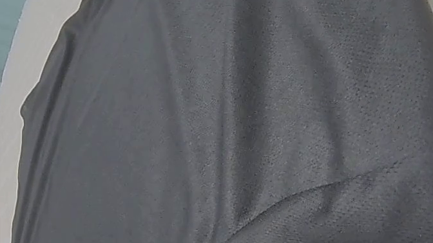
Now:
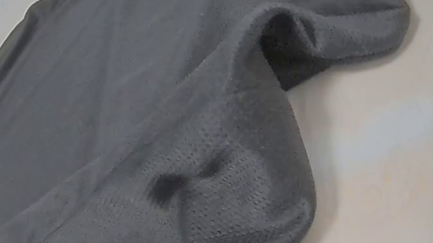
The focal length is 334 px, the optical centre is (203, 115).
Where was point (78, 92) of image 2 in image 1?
[146, 81]
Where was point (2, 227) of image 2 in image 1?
[110, 215]
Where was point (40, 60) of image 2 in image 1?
[94, 69]
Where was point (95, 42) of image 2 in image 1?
[146, 37]
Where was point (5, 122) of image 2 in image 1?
[77, 131]
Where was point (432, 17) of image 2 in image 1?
out of view
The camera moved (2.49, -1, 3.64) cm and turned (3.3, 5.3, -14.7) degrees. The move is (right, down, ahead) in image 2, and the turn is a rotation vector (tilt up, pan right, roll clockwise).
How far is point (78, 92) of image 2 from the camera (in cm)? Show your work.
Same point in image 1: (146, 81)
Lens distortion: too large to triangulate
Depth by eye ≈ 23.3 cm
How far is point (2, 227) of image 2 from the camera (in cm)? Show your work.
Same point in image 1: (110, 215)
Lens distortion: too large to triangulate
Depth by eye ≈ 21.1 cm
